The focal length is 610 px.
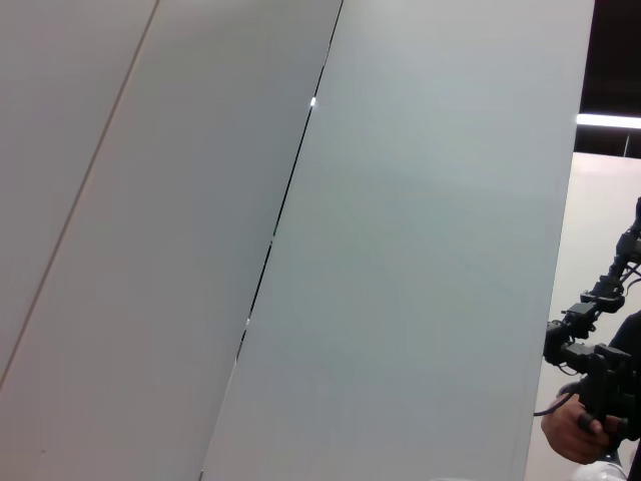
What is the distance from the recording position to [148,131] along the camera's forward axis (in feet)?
1.909

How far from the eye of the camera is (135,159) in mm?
572

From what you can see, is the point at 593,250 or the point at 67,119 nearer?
the point at 67,119

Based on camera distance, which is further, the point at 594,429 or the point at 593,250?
the point at 593,250

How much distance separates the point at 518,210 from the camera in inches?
33.52

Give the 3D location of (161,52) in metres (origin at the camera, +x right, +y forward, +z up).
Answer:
(-0.143, 0.580, 0.180)

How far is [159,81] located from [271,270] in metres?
0.370

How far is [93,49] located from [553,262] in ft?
2.052

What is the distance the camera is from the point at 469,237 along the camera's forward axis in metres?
0.852

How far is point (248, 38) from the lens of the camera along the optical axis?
72.8 centimetres

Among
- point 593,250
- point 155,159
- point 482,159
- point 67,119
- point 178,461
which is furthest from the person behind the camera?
point 593,250

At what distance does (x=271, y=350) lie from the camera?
854 mm

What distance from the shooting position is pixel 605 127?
343.2 centimetres

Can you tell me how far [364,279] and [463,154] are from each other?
0.233 meters

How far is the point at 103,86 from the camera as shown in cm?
51.5

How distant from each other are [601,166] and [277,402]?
2.275 meters

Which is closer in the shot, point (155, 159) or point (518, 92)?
point (155, 159)

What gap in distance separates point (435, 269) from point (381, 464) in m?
0.268

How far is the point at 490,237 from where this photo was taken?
2.780 feet

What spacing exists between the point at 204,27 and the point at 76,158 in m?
0.222

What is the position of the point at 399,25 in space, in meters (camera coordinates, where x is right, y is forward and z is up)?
(0.135, 0.973, 0.345)

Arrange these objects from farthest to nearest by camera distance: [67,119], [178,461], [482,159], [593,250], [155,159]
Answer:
[593,250] → [482,159] → [178,461] → [155,159] → [67,119]

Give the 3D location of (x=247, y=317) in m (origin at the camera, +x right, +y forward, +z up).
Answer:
(-0.094, 0.871, -0.106)
